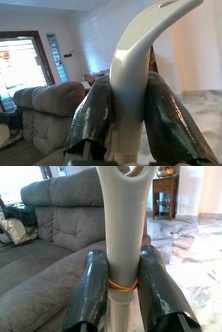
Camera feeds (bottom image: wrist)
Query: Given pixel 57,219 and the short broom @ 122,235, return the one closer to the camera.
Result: The short broom @ 122,235 is nearer.
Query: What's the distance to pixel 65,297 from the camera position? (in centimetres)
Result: I'd estimate 50.6 cm.
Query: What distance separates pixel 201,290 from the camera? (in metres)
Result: The depth is 1.047 m.
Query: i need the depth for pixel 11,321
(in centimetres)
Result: Somewhere near 41.3 cm.
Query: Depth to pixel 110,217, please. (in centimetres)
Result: It's roughly 7.0 cm from the lens.
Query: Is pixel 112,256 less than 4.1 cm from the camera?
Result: no
